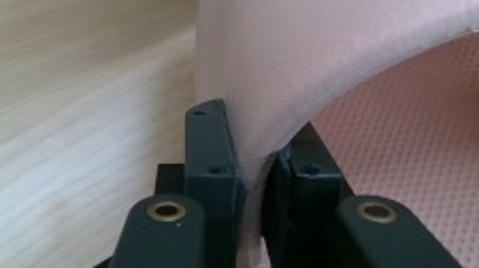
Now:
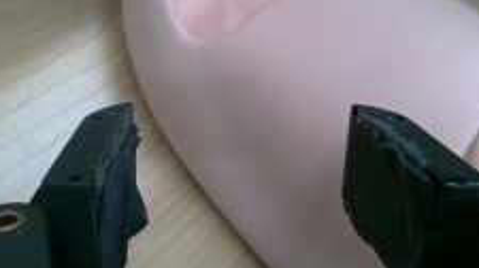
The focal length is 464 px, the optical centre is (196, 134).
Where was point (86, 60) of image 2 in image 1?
hidden
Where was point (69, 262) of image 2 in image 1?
on the gripper
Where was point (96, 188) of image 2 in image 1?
on the gripper
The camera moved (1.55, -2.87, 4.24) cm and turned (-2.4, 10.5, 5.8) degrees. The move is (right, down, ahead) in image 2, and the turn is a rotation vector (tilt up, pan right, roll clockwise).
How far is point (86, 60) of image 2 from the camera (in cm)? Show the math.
Same point in image 1: hidden, so can't triangulate
Depth by eye ≈ 17.5 cm
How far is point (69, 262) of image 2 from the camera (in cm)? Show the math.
Same point in image 1: it moves with the camera, so can't triangulate
Depth by eye ≈ 7.6 cm
